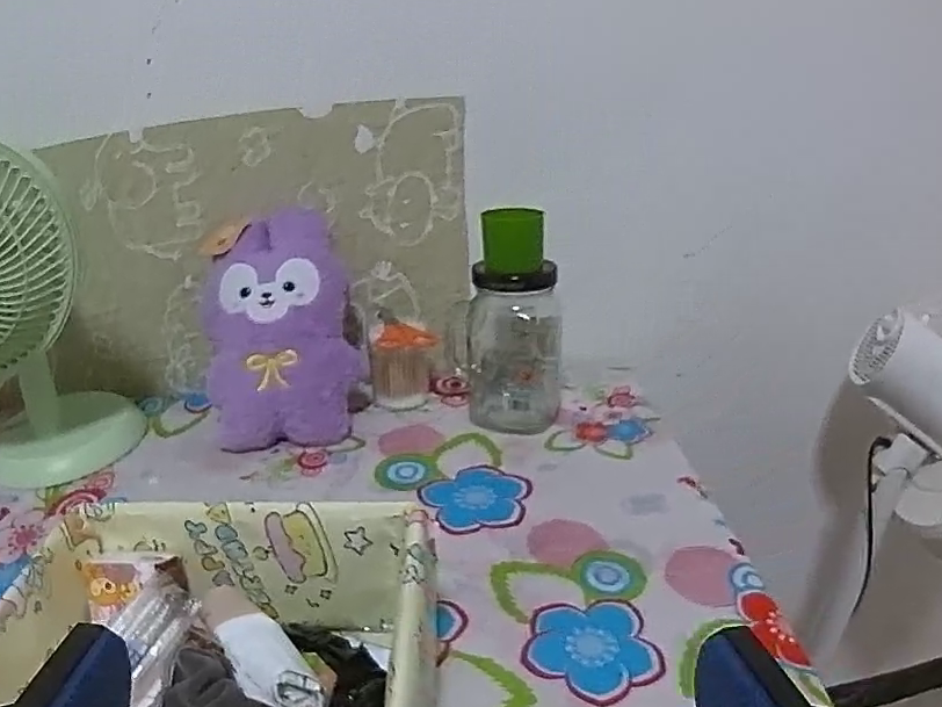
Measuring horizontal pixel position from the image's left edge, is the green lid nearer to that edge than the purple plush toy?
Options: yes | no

no

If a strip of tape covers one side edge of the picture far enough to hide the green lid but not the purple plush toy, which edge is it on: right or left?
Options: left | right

right

